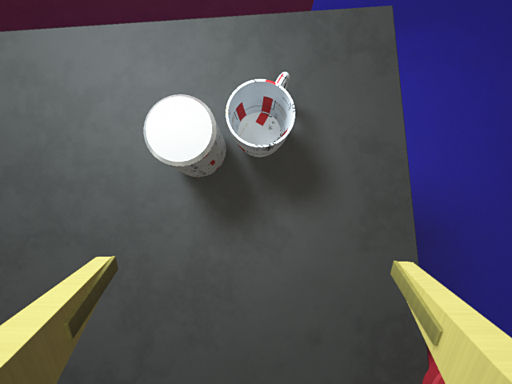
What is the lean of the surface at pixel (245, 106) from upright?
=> 4 degrees
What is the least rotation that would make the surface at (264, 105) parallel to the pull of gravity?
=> 5 degrees
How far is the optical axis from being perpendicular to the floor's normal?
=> 87 degrees
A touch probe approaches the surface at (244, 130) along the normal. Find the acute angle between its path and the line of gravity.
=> 0 degrees
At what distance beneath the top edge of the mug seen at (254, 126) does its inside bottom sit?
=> 9 centimeters
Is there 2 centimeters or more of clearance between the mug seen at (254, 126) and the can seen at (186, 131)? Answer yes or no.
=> no
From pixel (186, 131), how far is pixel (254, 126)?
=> 13 centimeters
